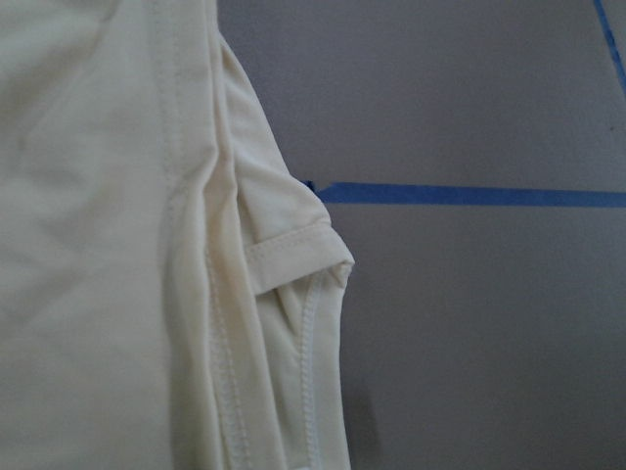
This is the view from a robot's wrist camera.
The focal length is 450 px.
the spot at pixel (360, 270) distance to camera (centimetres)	19
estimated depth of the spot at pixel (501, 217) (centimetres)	24
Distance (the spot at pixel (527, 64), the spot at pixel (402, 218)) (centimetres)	16
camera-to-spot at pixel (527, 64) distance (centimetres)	29
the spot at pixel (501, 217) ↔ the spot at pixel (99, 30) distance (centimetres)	20
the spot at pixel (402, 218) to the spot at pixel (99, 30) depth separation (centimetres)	5
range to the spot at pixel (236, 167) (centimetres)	17
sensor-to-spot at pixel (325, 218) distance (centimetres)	18
